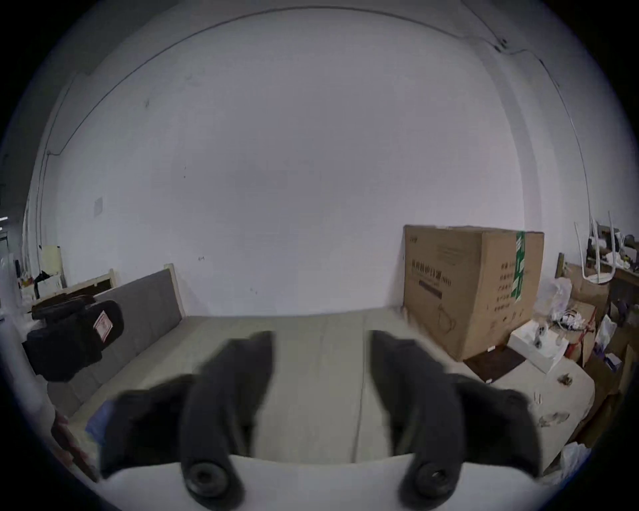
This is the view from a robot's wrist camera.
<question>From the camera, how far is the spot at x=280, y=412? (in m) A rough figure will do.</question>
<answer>Looking through the camera, the spot at x=280, y=412 is about 0.44 m away.</answer>
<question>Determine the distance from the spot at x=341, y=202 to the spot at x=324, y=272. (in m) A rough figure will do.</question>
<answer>Measured in 3D, the distance from the spot at x=341, y=202 to the spot at x=324, y=272 is 0.41 m.</answer>
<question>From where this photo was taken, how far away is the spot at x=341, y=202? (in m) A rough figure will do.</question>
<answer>The spot at x=341, y=202 lies at roughly 1.02 m from the camera.</answer>
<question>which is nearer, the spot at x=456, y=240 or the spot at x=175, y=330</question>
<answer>For the spot at x=456, y=240 versus the spot at x=175, y=330, closer to the camera is the spot at x=456, y=240.</answer>
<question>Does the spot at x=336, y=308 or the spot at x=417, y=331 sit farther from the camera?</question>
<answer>Of the spot at x=336, y=308 and the spot at x=417, y=331, the more remote from the camera is the spot at x=336, y=308.</answer>
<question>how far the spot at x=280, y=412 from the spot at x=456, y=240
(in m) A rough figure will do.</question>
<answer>The vector from the spot at x=280, y=412 to the spot at x=456, y=240 has a length of 0.84 m.</answer>
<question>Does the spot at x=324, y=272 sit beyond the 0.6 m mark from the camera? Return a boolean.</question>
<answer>true</answer>
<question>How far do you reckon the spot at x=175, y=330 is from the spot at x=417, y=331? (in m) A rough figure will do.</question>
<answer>The Euclidean distance from the spot at x=175, y=330 to the spot at x=417, y=331 measures 1.37 m.</answer>
